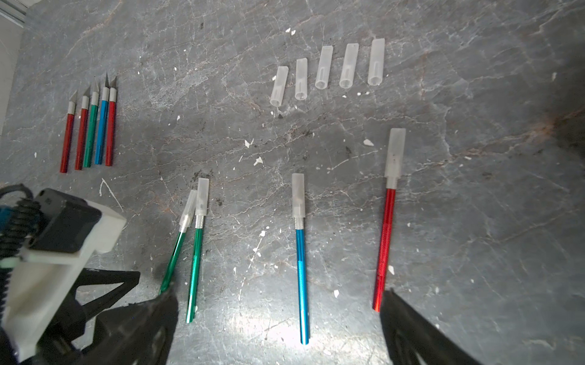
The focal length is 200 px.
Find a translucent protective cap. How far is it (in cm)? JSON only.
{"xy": [297, 176], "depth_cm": 20.0}
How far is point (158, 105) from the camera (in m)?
0.284
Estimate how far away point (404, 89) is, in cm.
18.6
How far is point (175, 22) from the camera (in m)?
0.294
